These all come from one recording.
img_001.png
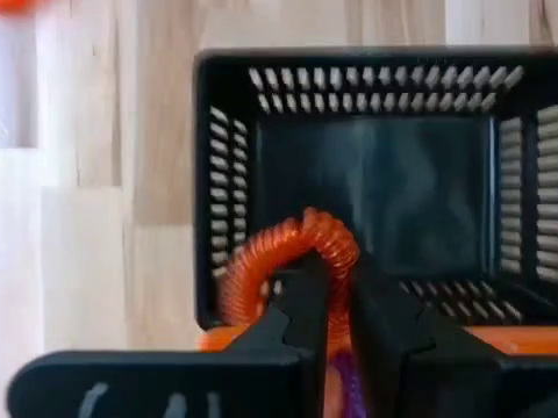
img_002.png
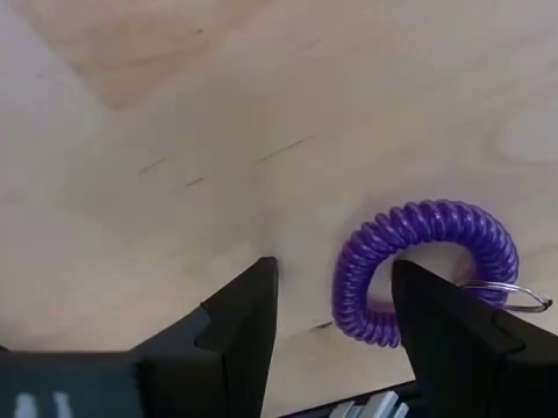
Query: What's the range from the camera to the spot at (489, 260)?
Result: It's roughly 9.4cm from the lens.
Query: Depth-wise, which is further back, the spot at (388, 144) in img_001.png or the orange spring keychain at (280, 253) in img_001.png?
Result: I'd go with the spot at (388, 144) in img_001.png.
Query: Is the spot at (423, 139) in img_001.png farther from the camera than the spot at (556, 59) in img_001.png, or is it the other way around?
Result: The spot at (423, 139) in img_001.png.
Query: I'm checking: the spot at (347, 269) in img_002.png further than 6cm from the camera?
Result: yes
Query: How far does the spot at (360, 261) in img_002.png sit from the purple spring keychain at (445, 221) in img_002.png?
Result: About 2.4cm.
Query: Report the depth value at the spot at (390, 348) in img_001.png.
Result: The depth is 6.5cm.
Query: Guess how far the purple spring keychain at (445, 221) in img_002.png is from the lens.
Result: Looks like 9.0cm.
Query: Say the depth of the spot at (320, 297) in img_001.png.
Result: 7.7cm.
